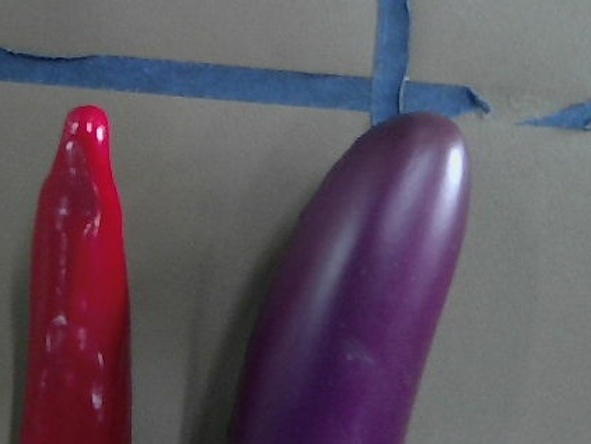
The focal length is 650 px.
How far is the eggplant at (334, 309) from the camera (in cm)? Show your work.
Actual size ≈ 4.0 cm
Edge pixels: (270, 292), (432, 337)
Size in pixels = √((432 - 270)² + (337 - 292)²) = 168 px
Distance from the camera = focal length · actual size / size in pixels = 650 · 4.0 / 168 = 15.5 cm
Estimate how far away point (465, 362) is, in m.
0.183
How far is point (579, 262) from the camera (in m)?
0.186
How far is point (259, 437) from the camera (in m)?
0.145
